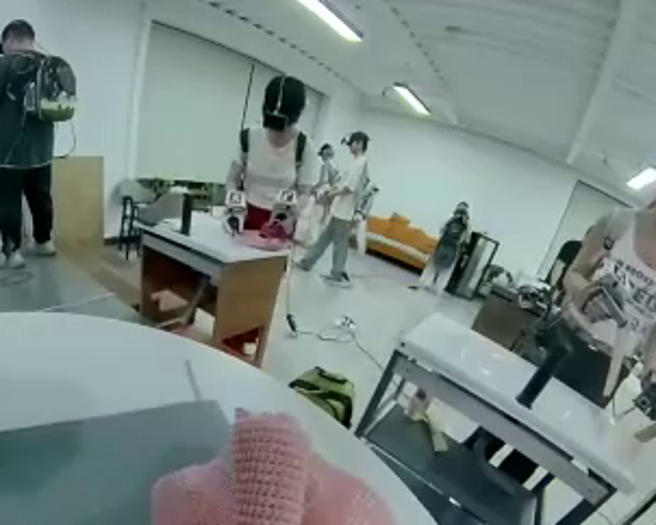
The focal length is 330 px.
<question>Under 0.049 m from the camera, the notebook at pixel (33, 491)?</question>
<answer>No</answer>
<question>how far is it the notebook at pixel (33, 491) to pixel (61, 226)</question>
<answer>Roughly 3.75 m</answer>
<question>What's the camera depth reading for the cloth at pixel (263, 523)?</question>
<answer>Roughly 0.07 m</answer>
